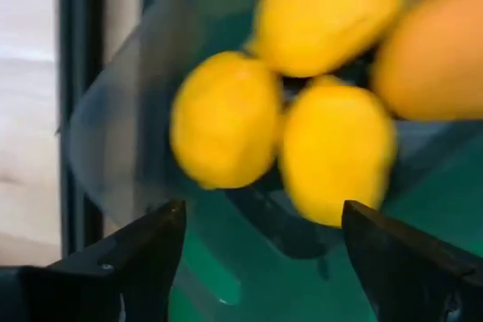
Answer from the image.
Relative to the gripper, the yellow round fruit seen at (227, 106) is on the left.
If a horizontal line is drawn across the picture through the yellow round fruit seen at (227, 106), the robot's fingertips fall below it.
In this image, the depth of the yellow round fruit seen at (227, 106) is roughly 5 inches.
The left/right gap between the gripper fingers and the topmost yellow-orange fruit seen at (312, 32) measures 1 inch right.
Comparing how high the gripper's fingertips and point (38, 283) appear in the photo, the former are higher.
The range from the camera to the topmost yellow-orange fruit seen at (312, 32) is 5 inches.
